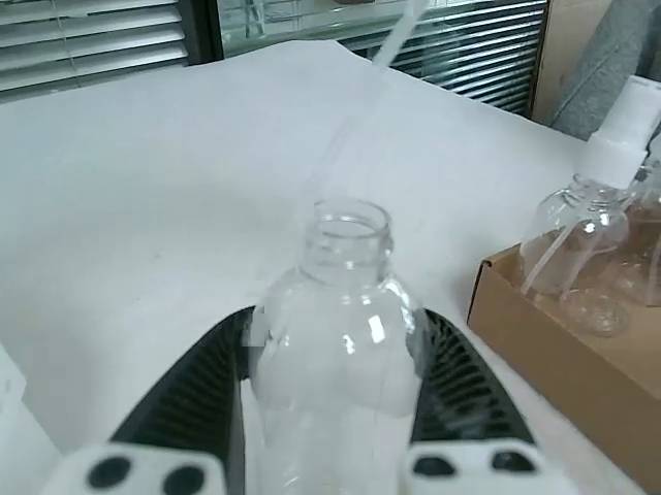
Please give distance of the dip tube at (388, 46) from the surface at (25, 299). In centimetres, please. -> approx 80.6 centimetres
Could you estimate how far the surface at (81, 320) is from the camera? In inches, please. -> Its depth is about 10.7 inches.
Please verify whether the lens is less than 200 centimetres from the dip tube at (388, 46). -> Yes.
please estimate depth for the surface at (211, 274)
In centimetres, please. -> That's 30.9 centimetres.
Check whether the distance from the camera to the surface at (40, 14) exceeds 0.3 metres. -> Yes.
